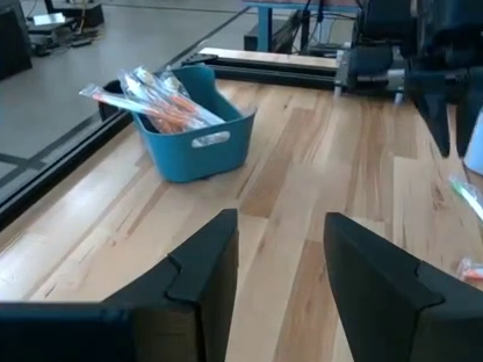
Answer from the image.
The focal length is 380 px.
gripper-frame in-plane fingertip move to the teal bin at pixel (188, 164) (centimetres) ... left 8.4, then down 9.6
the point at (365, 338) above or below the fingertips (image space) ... below
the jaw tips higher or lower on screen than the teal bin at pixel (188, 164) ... lower
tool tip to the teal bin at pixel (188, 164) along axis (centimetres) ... 33.8
